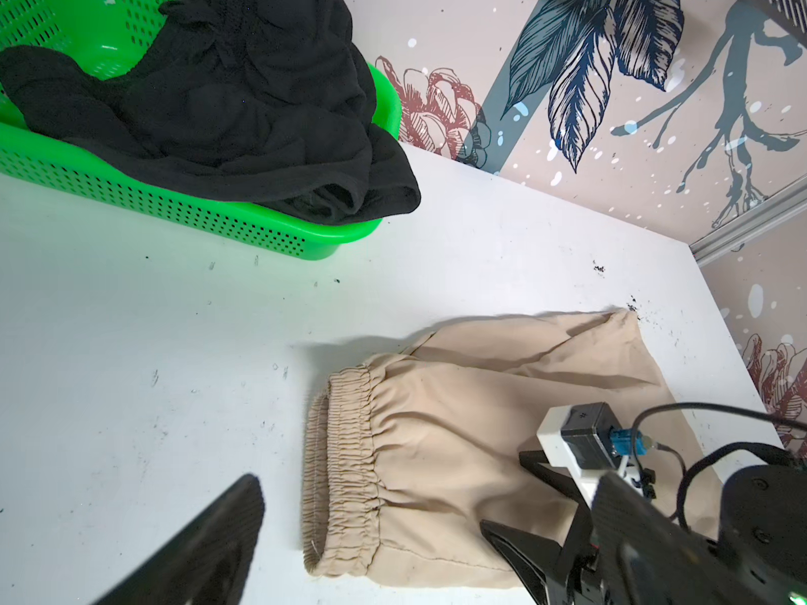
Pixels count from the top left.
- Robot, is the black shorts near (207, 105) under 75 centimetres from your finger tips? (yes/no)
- yes
